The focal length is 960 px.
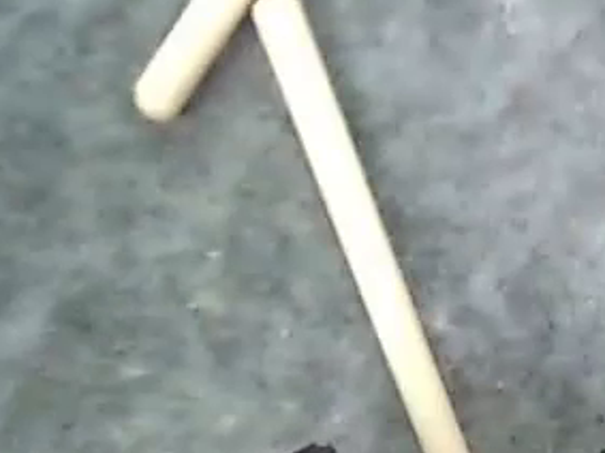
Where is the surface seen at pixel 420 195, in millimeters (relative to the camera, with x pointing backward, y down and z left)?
(-119, -4, -15)

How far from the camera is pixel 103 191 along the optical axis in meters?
0.123

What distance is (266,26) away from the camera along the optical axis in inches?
4.57

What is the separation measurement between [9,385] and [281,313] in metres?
0.037

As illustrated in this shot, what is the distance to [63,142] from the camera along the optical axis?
0.123m

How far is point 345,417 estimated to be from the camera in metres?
0.126

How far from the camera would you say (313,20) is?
0.117 m

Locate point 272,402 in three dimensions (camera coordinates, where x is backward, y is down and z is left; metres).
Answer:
(-0.126, 0.023, 0.004)

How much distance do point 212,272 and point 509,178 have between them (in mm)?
39

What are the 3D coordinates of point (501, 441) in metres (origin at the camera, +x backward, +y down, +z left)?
(-0.124, 0.029, -0.026)

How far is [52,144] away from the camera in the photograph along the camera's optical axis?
0.123m

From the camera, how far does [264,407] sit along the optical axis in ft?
0.415

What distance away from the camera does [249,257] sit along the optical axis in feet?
0.403

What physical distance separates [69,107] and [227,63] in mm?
20

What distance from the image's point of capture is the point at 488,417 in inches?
4.88

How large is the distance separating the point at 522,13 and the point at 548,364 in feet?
0.144
